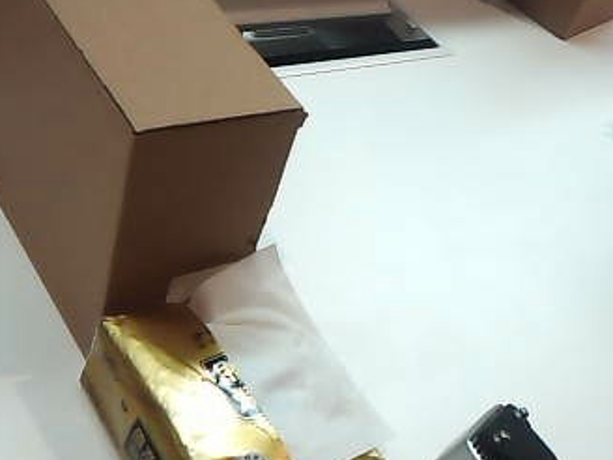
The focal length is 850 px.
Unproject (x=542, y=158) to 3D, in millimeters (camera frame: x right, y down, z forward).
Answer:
(226, -69, 808)

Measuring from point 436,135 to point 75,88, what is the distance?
435 millimetres

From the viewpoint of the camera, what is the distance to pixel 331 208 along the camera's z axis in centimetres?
64.9

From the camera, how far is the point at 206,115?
38.3 cm

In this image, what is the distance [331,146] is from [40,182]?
293mm

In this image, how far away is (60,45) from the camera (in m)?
0.40

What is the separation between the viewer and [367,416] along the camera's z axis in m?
0.46

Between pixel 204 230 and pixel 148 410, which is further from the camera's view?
pixel 204 230

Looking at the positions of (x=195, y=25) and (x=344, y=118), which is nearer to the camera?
(x=195, y=25)

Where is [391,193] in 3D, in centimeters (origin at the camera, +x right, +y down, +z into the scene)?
(6.9, -3.0, 68.8)

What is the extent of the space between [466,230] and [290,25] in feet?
0.96

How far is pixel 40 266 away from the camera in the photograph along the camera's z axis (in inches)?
19.92

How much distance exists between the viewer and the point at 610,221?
76.5 cm

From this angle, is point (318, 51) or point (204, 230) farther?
point (318, 51)

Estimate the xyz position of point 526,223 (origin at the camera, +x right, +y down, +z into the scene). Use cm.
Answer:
(18.7, -0.6, 71.8)

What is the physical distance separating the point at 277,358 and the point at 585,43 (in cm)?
75.7

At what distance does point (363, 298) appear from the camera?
588 millimetres

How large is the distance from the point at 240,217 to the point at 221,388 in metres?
0.09

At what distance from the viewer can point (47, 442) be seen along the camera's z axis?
43.6cm

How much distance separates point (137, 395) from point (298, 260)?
0.673ft

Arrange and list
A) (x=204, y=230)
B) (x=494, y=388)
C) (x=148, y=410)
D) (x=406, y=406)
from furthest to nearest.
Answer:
(x=494, y=388)
(x=406, y=406)
(x=204, y=230)
(x=148, y=410)

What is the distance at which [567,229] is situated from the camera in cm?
73.4

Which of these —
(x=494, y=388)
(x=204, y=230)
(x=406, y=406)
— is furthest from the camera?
(x=494, y=388)
